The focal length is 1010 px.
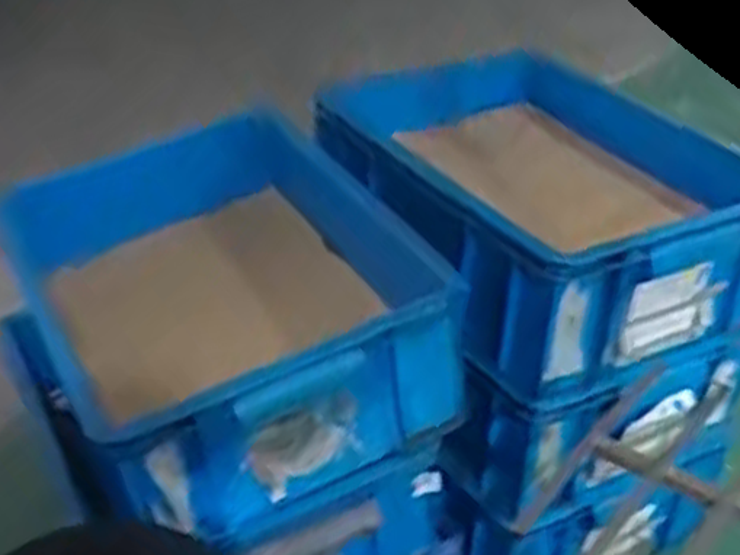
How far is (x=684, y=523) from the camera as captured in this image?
1082 mm

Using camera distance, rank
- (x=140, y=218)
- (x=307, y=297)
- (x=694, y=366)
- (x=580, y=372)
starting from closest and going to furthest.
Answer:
(x=580, y=372)
(x=694, y=366)
(x=140, y=218)
(x=307, y=297)

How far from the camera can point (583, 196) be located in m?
0.97

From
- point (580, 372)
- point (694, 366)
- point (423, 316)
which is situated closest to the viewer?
point (423, 316)

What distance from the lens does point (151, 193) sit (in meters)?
1.05

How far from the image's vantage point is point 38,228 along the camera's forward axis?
0.97 meters

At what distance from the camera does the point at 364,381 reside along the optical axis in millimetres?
787

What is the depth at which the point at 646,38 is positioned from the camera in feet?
6.44

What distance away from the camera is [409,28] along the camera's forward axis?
1.74 metres

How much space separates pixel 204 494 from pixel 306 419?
0.317 ft

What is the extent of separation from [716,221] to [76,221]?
1.984 ft

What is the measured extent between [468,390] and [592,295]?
0.16 metres

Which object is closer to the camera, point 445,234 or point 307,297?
point 445,234

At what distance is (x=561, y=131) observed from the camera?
1.04m

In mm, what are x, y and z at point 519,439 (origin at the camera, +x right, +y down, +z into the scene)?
(135, 146, 911)

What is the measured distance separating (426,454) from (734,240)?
322 mm

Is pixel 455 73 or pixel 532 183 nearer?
pixel 532 183

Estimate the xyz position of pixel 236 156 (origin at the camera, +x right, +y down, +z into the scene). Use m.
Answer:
(-0.146, -0.133, 1.098)

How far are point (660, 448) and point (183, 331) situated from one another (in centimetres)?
50.8

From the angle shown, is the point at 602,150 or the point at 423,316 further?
the point at 602,150

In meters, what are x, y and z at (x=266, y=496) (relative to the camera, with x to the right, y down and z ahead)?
(-0.083, 0.176, 0.811)

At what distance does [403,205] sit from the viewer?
0.90 m
